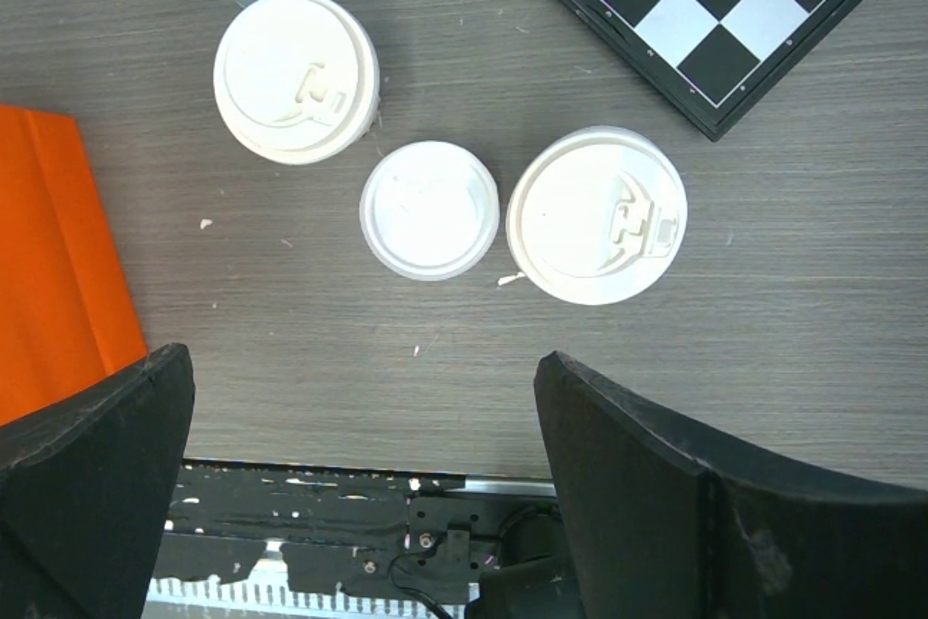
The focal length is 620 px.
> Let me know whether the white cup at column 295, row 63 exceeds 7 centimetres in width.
yes
